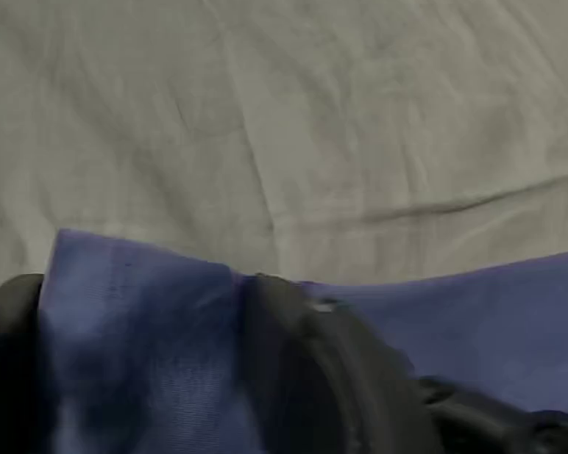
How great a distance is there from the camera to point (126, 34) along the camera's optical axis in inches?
5.37

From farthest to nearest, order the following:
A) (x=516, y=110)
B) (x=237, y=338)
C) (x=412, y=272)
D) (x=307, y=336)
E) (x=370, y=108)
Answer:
(x=516, y=110) > (x=370, y=108) > (x=412, y=272) > (x=237, y=338) > (x=307, y=336)

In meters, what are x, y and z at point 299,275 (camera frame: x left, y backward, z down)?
(-0.005, -0.121, 0.014)

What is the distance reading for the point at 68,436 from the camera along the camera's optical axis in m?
0.084

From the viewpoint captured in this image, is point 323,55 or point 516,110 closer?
point 323,55

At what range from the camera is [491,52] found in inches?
8.16

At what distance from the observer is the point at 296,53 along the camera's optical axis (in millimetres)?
159

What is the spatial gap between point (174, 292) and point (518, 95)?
19.3 centimetres

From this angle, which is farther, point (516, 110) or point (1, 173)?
point (516, 110)

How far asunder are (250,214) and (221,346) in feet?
0.129

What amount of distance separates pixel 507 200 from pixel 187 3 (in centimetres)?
15.7

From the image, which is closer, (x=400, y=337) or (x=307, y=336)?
(x=307, y=336)

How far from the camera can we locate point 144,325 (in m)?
0.098

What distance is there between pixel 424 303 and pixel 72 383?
0.333 feet

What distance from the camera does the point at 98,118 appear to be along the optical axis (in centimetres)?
12.0

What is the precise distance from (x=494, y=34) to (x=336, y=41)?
4.70 inches

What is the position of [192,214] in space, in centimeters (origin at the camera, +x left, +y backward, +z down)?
(2.6, -11.8, -0.3)

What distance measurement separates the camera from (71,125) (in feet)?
0.379

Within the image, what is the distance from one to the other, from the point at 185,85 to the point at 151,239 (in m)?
0.058

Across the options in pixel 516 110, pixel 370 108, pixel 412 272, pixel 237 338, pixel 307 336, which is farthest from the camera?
pixel 516 110

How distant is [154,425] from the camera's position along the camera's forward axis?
96 mm

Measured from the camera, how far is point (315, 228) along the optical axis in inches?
5.11

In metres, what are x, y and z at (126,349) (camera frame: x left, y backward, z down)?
(0.035, -0.095, 0.031)
